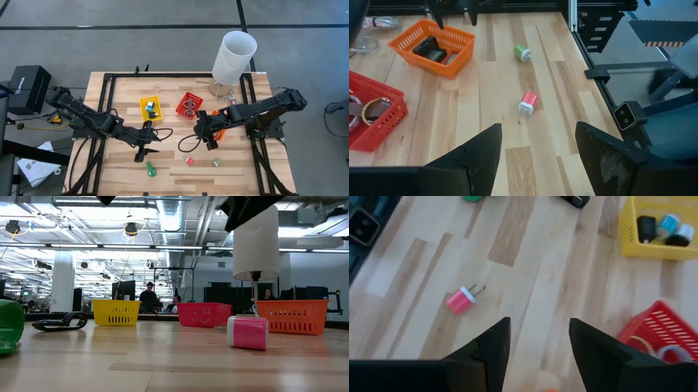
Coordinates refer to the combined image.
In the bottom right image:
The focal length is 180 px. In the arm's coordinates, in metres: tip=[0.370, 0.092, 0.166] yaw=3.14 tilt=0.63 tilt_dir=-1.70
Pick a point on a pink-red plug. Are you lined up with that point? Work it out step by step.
Pink-red plug: pixel (462, 299)
Where the gripper would land if it went straight down: (518, 335)
Error right in the image ≈ -0.084 m
Error up in the image ≈ 0.049 m
Image right, in the arm's axes = (cos(yaw), sin(yaw)) = (cos(3.14), sin(3.14)) = (-1.000, 0.002)
Image up, in the arm's axes = (-sin(yaw), cos(yaw)) = (-0.002, -1.000)
Move = error right × image right + error up × image up = -0.084 × (-1.000, 0.002) + 0.049 × (-0.002, -1.000) = (0.084, -0.049) m
New position = tip + move = (0.370, 0.092) + (0.084, -0.049) = (0.454, 0.043) m
Distance to move = √(0.084² + (-0.049)²) = 0.097 m
Lined up (within 0.02 m)? 0.097 ≥ 0.02, so no
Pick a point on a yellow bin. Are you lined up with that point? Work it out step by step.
Yellow bin: pixel (660, 228)
Where the gripper would land if it went straight down: (518, 335)
Error right in the image ≈ 0.256 m
Error up in the image ≈ 0.191 m
Image right, in the arm's axes = (cos(yaw), sin(yaw)) = (cos(3.14), sin(3.14)) = (-1.000, 0.002)
Image up, in the arm's axes = (-sin(yaw), cos(yaw)) = (-0.002, -1.000)
Move = error right × image right + error up × image up = 0.256 × (-1.000, 0.002) + 0.191 × (-0.002, -1.000) = (-0.256, -0.190) m
New position = tip + move = (0.370, 0.092) + (-0.256, -0.190) = (0.114, -0.098) m
Distance to move = √((-0.256)² + (-0.190)²) = 0.319 m
Lined up (within 0.02 m)? 0.319 ≥ 0.02, so no
